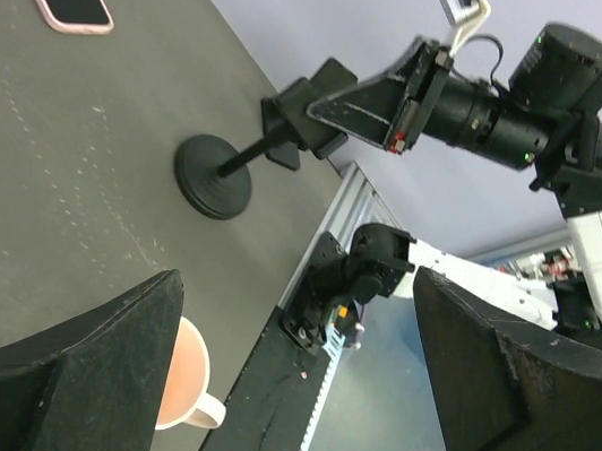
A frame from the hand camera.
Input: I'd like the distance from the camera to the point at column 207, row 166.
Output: 53.8 cm
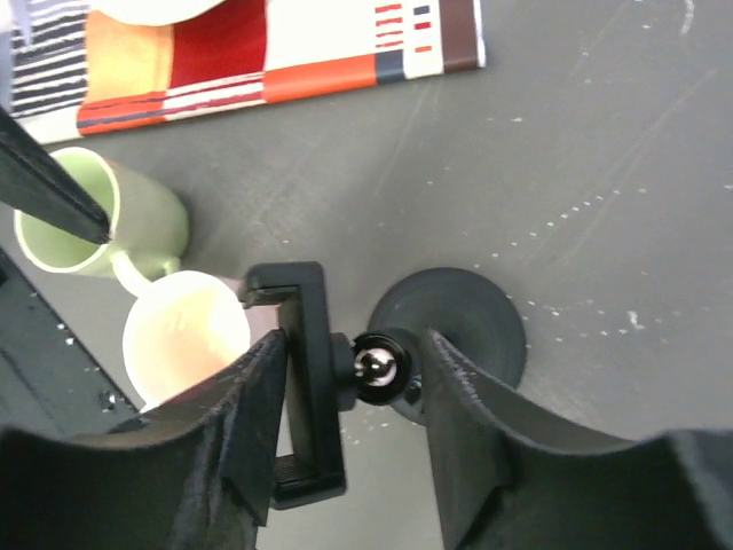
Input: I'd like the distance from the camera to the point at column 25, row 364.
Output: 40.3 cm
